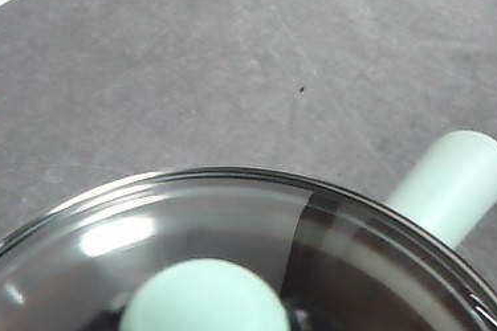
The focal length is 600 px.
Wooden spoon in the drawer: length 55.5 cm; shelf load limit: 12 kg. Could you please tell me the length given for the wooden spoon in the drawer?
The wooden spoon in the drawer is listed as 55.5 cm long.
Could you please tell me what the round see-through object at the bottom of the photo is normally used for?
Covering a pot or pan
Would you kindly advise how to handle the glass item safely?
Lift it gently by its knob
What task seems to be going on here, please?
Possibly handling a piece of cookware
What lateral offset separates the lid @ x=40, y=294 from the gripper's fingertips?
4.7 cm to the left
